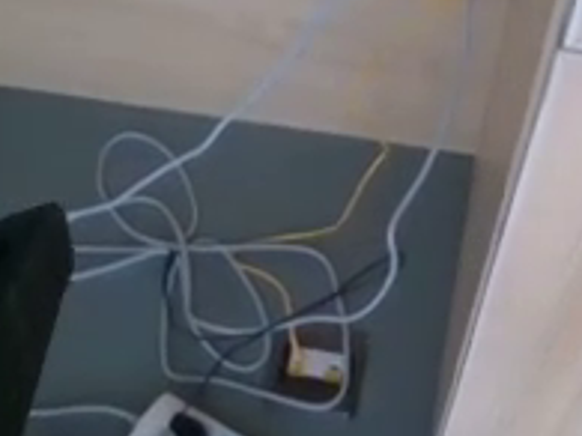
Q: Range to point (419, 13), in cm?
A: 102.4 cm
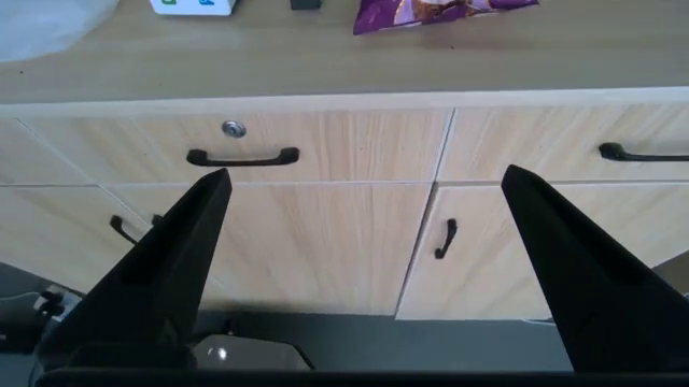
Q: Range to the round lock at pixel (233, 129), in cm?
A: 37.6 cm
